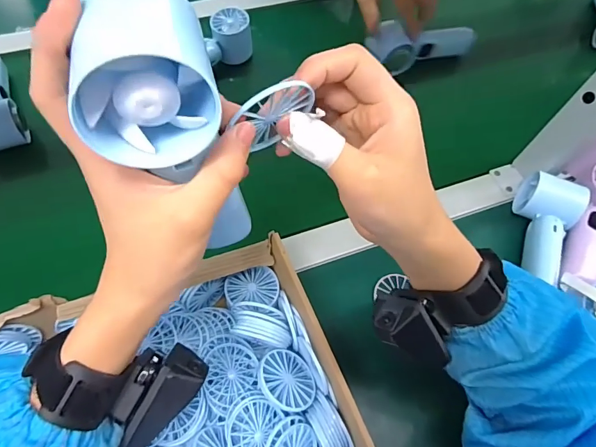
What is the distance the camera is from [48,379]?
205 mm

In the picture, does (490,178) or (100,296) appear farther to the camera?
(490,178)

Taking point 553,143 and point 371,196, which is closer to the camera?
point 371,196

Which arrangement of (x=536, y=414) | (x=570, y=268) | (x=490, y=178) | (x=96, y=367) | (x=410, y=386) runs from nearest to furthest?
(x=96, y=367)
(x=536, y=414)
(x=410, y=386)
(x=570, y=268)
(x=490, y=178)

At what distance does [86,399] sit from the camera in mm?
205

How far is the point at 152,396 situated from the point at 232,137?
0.528 feet

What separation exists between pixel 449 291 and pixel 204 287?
208 millimetres

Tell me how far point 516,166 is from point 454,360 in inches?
12.14

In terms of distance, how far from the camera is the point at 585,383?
280 millimetres

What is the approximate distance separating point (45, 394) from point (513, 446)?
300 mm

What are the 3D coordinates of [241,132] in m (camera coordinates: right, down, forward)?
(-0.027, -0.043, 0.186)

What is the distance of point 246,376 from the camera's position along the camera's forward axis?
0.334 m

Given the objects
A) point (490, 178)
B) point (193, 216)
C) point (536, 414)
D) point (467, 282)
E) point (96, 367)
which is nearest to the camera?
point (193, 216)

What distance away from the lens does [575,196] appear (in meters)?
0.447

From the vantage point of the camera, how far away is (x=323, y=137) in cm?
20.9

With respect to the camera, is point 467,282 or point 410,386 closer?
point 467,282

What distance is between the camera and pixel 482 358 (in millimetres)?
278

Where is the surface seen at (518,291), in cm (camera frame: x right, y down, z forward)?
(15.0, 4.6, 28.3)

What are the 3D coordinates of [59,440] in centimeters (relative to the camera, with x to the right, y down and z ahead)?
(-12.6, 11.5, 20.4)

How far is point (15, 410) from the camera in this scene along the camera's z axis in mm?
201

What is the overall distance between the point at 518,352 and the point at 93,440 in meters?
0.266

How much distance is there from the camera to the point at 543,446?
0.918 ft

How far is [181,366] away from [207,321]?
0.118 m
